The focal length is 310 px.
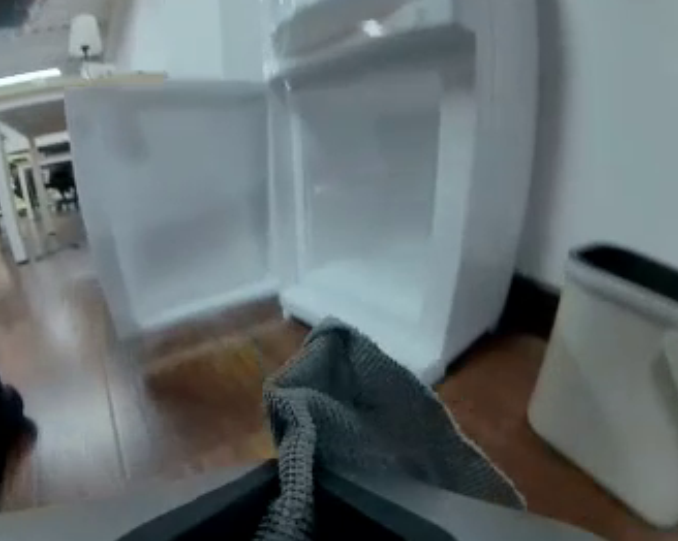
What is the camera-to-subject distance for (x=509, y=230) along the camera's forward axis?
1.419 feet

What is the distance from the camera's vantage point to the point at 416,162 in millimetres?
341

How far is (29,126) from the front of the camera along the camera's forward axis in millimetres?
1126

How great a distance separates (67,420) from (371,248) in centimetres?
46.8

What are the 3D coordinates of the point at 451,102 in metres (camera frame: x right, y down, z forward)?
(0.113, -0.166, 0.288)

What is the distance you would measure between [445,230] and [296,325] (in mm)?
305

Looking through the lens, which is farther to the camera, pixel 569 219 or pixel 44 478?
pixel 569 219

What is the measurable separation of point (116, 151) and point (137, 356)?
1.023 ft

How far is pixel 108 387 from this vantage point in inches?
13.76

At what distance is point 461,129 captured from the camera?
289mm

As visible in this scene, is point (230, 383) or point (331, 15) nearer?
point (331, 15)

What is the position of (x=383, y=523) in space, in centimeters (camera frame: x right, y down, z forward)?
(1.2, 5.9, 6.0)

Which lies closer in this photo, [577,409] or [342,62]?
[577,409]

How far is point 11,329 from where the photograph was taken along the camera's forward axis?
462mm

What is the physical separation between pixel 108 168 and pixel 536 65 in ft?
1.966

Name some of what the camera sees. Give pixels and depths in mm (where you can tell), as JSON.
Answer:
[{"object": "cabinet", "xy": [358, 228], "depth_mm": 438}, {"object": "grey cloth", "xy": [358, 405]}]

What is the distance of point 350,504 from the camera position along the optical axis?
69 mm

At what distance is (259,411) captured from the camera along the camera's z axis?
1.107ft
